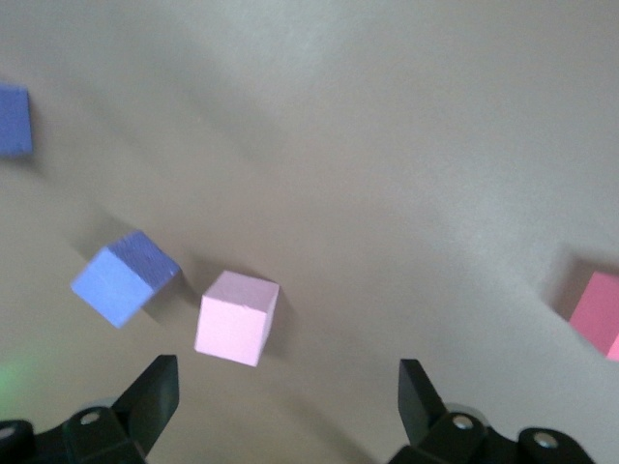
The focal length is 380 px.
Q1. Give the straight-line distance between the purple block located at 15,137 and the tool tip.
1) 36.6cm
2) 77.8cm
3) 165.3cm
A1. 1

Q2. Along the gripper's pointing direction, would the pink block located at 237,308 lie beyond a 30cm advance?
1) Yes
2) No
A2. 2

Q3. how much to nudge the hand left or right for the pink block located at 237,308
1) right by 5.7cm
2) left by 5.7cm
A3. 2

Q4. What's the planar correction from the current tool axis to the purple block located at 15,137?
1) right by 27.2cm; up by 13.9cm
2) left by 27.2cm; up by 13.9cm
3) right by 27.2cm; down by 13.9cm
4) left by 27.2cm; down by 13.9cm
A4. 2

